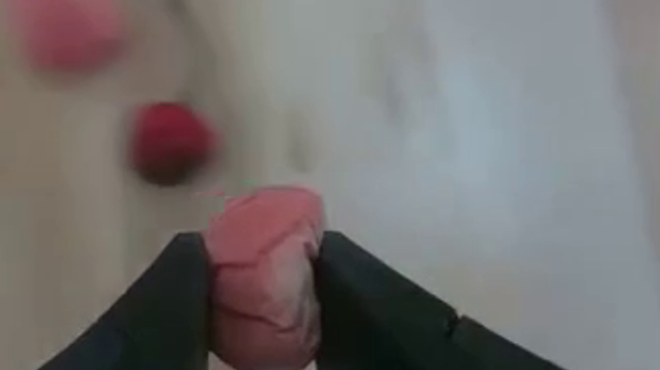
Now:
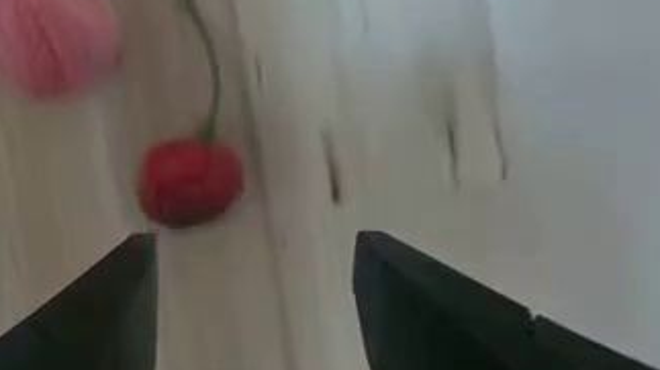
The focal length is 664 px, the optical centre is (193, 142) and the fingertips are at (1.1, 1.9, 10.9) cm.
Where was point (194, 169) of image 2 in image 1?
[177, 123]
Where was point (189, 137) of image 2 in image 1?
[174, 101]
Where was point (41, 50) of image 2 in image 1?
[54, 25]
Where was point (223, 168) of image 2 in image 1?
[202, 129]
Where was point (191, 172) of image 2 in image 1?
[173, 126]
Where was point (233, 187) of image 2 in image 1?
[210, 144]
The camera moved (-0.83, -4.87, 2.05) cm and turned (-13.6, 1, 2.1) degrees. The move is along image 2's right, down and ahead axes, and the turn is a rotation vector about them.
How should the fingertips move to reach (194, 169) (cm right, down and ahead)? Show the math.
Same point in image 1: (177, 123)
Lens distortion: small
Corrected for the turn = (177, 123) rotated by (13.6, -1, -2.1) degrees = (161, -38)
Disparity in y = -38 − 169 = -207 px
Pixels from centre = -38 − 142 = -180 px
Depth = (focal length × move down − pixels from centre × move ahead) ÷ disparity = (664 × (-4.87) − (-180) × 2.05) ÷ (-207) = (-3233.68 − (-369)) ÷ (-207) = -2864.68 ÷ (-207) = 13.8 cm
Right of the camera = (x − centre x) × depth ÷ focal length = (194 − 193) × 13.8 ÷ 664 = 0.0 cm
Down from the camera = (y − centre y) × depth ÷ focal length = (169 − 142) × 13.8 ÷ 664 = 0.6 cm
Offset = (right, down, depth) − fingertips = (0.0, 0.6, 13.8) − (1.1, 1.9, 10.9) = (-1.1, -1.3, 2.9) cm
Between the fingers? no
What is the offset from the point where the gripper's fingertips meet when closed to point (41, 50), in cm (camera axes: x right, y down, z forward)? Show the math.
Same point in image 1: (54, 25)
Lens distortion: small
Corrected for the turn = (54, 25) rotated by (13.6, -1, -2.1) degrees = (23, -143)
Disparity in y = -143 − 50 = -193 px
Pixels from centre = -143 − 142 = -285 px
Depth = (focal length × move down − pixels from centre × move ahead) ÷ disparity = (664 × (-4.87) − (-285) × 2.05) ÷ (-193) = (-3233.68 − (-584.25)) ÷ (-193) = -2649.43 ÷ (-193) = 13.7 cm
Right of the camera = (x − centre x) × depth ÷ focal length = (41 − 193) × 13.7 ÷ 664 = -3.1 cm
Down from the camera = (y − centre y) × depth ÷ focal length = (50 − 142) × 13.7 ÷ 664 = -1.9 cm
Offset = (right, down, depth) − fingertips = (-3.1, -1.9, 13.7) − (1.1, 1.9, 10.9) = (-4.2, -3.8, 2.8) cm
Between the fingers? no
